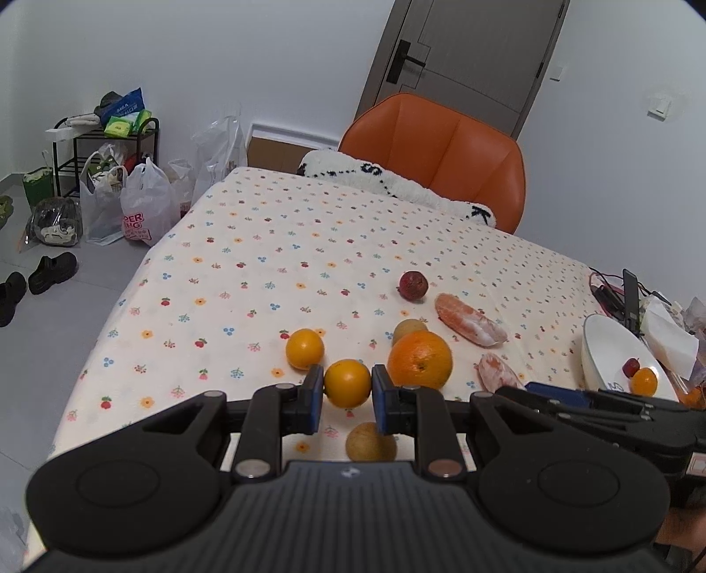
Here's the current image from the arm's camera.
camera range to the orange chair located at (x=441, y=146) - 76.7 cm
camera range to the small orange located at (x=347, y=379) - 13.8 cm
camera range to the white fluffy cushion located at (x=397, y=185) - 71.9 cm
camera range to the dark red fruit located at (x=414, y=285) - 28.2 cm
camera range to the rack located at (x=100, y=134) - 113.3 cm
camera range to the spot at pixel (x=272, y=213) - 34.2 cm
